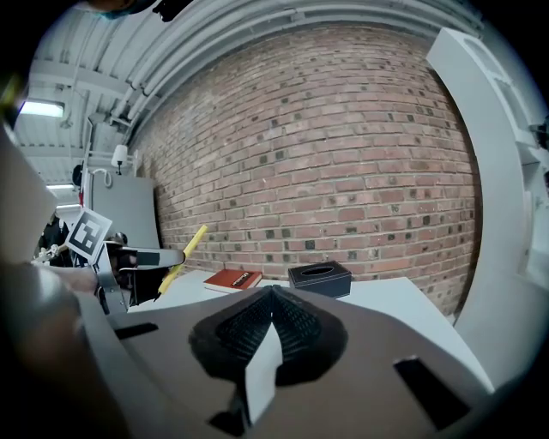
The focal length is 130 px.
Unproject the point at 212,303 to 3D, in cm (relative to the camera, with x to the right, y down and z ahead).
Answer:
(-4.2, 5.6, 7.2)

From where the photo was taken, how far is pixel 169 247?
87.9cm

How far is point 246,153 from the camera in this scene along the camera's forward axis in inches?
23.07

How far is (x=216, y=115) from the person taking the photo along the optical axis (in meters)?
0.623

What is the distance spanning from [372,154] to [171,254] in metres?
0.688

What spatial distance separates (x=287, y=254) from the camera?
56.9 centimetres

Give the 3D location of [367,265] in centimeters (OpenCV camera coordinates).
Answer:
(38.8, 19.0, 46.1)

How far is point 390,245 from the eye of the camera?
0.424 metres

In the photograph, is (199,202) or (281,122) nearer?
(281,122)

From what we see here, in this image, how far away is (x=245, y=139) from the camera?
1.904 ft

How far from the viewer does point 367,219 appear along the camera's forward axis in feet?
1.477

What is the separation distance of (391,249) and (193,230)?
106.2 cm

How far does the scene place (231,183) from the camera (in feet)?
2.062

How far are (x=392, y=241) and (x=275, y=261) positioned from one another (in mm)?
518

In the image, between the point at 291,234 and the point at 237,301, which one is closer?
the point at 237,301

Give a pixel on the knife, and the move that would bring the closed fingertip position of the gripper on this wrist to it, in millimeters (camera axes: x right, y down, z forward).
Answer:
(196, 238), offset (-137, -19, 110)

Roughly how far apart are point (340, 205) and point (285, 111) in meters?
0.500

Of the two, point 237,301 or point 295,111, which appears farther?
point 295,111
